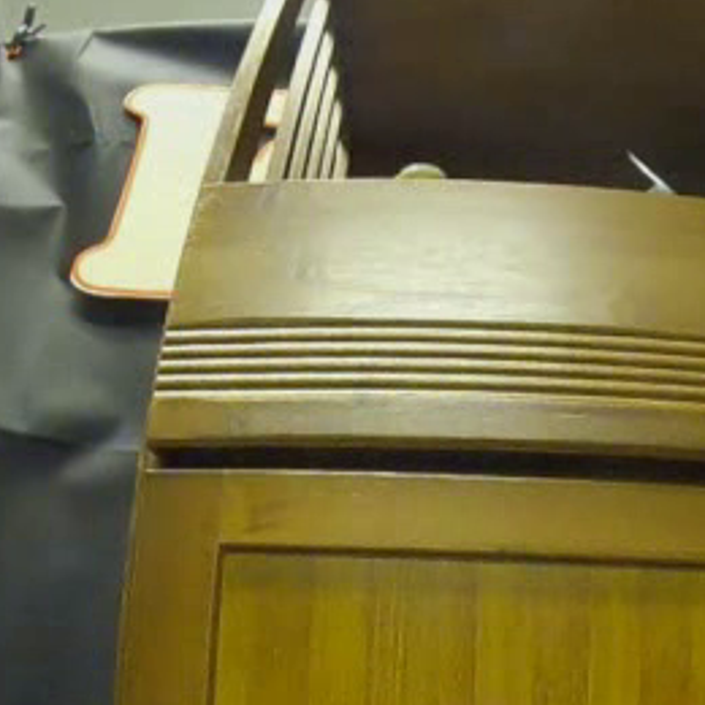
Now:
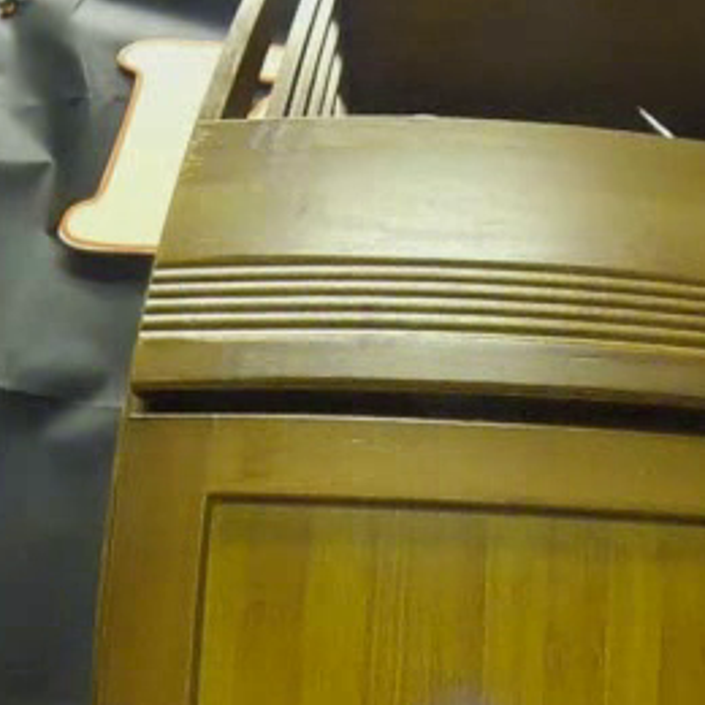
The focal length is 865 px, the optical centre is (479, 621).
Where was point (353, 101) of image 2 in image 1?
[353, 148]
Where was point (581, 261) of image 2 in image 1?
[568, 320]
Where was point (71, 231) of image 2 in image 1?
[82, 276]
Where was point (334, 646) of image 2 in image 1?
[338, 685]
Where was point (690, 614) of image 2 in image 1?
[667, 652]
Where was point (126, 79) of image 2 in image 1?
[132, 124]
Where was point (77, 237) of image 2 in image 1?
[88, 282]
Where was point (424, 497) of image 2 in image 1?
[419, 547]
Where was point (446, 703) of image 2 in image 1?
out of view
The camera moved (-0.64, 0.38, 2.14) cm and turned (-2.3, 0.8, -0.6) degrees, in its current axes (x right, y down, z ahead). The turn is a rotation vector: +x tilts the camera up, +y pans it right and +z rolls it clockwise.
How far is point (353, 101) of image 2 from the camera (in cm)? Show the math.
Same point in image 1: (353, 148)
Lens distortion: too large to triangulate
Depth by eye: about 63.9 cm
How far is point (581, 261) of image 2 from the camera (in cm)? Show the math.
Same point in image 1: (568, 320)
Lens distortion: too large to triangulate
Depth by eye: about 27.5 cm
